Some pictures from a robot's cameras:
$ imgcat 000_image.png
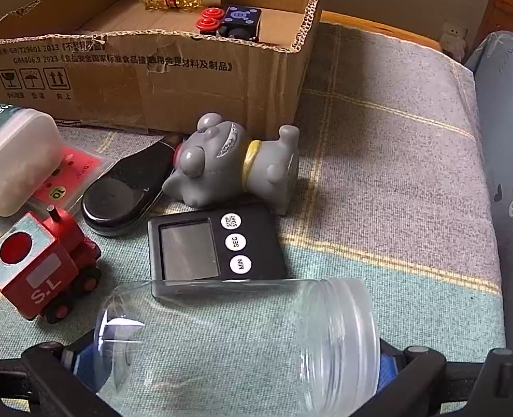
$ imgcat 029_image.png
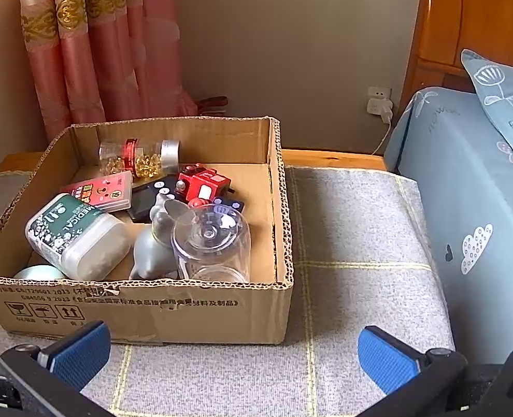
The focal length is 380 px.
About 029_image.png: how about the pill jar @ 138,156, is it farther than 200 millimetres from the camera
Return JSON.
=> {"result": true}
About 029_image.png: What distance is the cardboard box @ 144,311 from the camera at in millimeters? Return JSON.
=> {"result_mm": 255}
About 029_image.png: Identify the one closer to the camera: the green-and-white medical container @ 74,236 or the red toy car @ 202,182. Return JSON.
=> {"result": "green-and-white medical container"}
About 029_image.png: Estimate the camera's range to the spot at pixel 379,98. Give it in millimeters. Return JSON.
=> {"result_mm": 1273}
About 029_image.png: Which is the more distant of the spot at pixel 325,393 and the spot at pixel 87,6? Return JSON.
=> {"result": "spot at pixel 87,6"}
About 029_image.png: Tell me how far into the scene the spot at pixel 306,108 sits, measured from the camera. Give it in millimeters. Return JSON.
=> {"result_mm": 1330}
